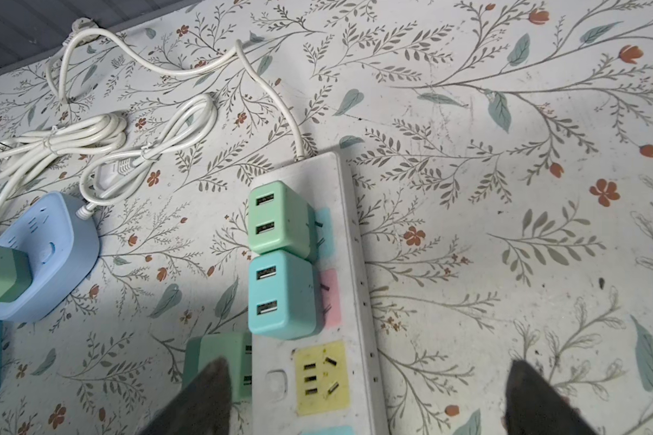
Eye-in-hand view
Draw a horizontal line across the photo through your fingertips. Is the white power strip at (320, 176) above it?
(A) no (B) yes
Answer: B
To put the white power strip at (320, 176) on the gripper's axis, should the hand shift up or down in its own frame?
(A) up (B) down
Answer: B
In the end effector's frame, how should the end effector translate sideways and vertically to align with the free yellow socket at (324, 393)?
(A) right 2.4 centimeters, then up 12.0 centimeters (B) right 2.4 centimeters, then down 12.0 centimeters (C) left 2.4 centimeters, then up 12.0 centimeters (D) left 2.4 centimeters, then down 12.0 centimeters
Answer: D
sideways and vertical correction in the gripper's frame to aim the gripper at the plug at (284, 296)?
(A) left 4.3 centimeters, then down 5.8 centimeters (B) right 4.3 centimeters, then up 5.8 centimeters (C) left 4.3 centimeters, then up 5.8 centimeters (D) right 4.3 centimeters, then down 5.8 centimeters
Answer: A
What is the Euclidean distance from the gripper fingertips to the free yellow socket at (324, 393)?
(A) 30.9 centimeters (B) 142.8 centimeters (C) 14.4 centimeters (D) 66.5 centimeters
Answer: C
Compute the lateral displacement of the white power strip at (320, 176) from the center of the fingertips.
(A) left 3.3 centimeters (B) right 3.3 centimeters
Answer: A
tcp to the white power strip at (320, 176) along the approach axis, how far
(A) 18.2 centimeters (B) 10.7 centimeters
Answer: A
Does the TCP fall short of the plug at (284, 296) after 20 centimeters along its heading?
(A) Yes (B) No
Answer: B
